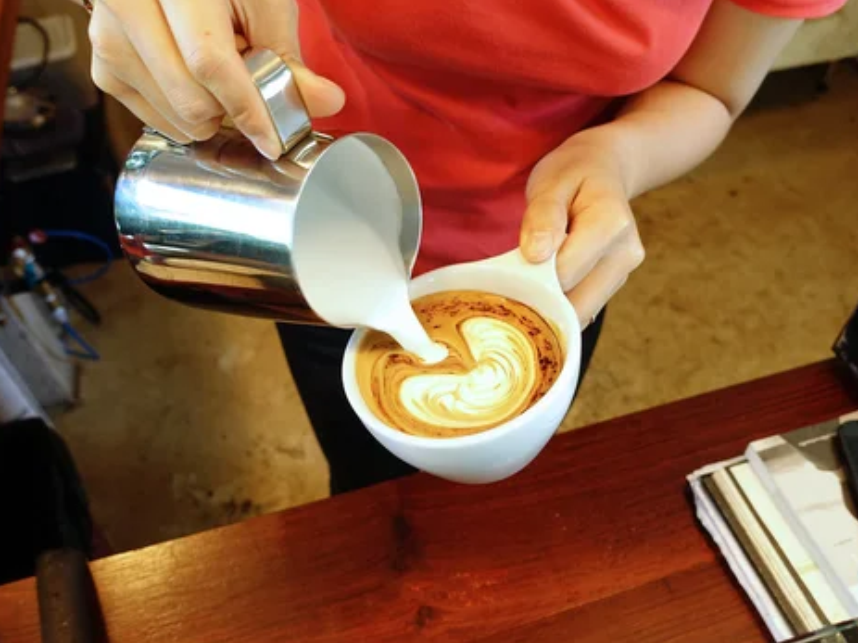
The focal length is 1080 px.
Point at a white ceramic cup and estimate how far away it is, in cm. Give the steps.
Location: (514, 432)
Endpoints: (438, 475), (545, 262)
Size in pixels = √((545 - 438)² + (475 - 262)²) = 238 px
Real size ≈ 10.2 cm
Depth = focal length · real size / size in pixels = 1080 · 10.2 / 238 = 46.3 cm
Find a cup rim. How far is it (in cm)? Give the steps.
Location: (473, 436)
Endpoints: (349, 404), (579, 353)
Size in pixels = √((579 - 349)² + (404 - 353)²) = 236 px
Real size ≈ 10.2 cm
Depth = focal length · real size / size in pixels = 1080 · 10.2 / 236 = 46.7 cm
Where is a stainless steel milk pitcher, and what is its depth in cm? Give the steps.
Location: (264, 212)
Endpoints: (119, 223), (419, 201)
Size in pixels = √((419 - 119)² + (223 - 201)²) = 301 px
Real size ≈ 11.9 cm
Depth = focal length · real size / size in pixels = 1080 · 11.9 / 301 = 42.7 cm
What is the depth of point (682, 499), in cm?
53.5
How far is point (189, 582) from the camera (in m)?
0.511
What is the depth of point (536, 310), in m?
0.522
